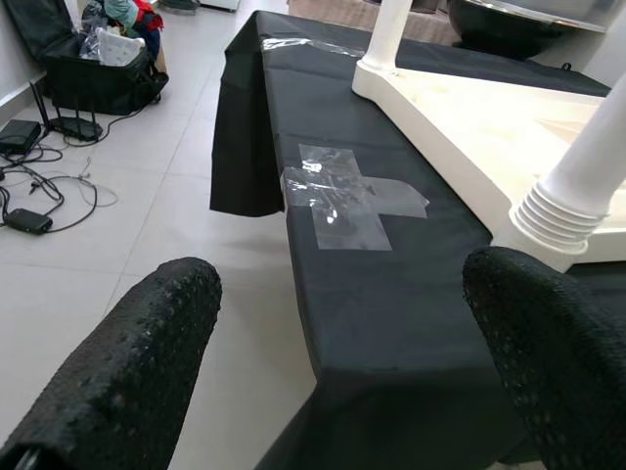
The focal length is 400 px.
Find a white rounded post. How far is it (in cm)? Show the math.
Pixel: (392, 19)
Edge pixels: (374, 30), (401, 36)
Apparent size = sqrt((401 - 374)^2 + (36 - 30)^2) = 28 px
Actual size: about 3.2 cm
Depth = focal length * actual size / apparent size = 400 * 3.2 / 28 = 45.7 cm
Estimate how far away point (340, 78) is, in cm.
58.3
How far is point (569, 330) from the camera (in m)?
0.067
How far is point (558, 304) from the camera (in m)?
0.071
